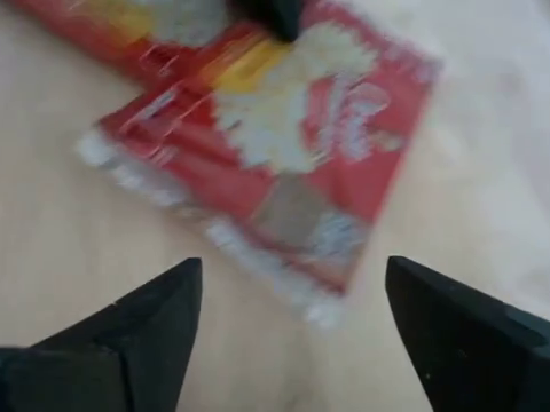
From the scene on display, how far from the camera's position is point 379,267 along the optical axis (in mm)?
153

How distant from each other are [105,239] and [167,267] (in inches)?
0.94

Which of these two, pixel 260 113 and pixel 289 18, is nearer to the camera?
pixel 260 113

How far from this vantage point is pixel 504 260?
173 mm

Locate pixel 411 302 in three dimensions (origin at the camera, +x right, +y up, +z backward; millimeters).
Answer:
(34, -24, -92)

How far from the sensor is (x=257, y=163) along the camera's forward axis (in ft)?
0.469

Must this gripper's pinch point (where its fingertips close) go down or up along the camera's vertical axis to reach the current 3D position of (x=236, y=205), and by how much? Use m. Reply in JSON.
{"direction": "up", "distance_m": 0.019}

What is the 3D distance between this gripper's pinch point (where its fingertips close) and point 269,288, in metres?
0.029

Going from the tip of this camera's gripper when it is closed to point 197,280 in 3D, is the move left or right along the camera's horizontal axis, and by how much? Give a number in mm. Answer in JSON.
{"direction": "left", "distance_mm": 26}

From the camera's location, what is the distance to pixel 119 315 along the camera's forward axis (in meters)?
0.067

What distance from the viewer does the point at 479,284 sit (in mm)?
162

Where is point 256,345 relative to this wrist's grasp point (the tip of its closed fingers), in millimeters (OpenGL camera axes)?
(-12, -28, -15)

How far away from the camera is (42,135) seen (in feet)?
0.457

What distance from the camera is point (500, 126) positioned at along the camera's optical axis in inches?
8.78

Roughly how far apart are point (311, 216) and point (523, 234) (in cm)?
11.6

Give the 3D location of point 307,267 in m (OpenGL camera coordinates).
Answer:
(0.011, -0.022, -0.132)

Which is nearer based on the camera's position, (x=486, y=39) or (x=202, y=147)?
(x=202, y=147)

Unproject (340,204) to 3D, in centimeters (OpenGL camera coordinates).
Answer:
(2.6, 0.1, -14.7)

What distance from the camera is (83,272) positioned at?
0.393 feet

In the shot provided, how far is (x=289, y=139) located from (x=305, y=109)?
19 millimetres

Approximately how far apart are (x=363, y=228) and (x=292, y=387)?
0.208ft

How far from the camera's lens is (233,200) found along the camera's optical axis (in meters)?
0.134

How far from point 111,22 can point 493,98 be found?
222mm

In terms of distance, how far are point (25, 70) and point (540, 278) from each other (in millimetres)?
246

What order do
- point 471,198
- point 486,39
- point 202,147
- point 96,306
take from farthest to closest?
point 486,39, point 471,198, point 202,147, point 96,306

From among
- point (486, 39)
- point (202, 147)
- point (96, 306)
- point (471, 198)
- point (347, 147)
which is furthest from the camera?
point (486, 39)
